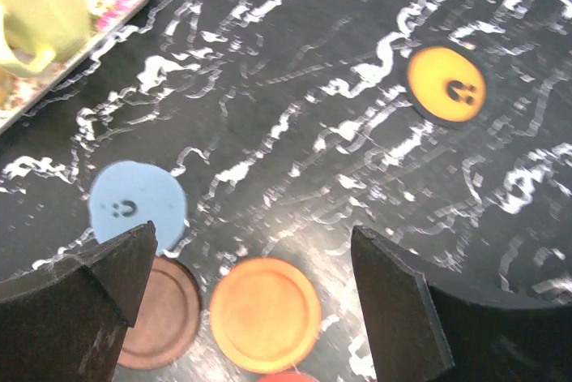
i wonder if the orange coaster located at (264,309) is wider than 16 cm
no

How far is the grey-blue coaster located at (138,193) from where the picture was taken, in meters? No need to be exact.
0.31 m

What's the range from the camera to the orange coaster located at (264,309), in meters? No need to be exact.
0.29 m

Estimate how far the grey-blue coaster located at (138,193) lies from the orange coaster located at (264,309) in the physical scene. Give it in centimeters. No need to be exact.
15 cm

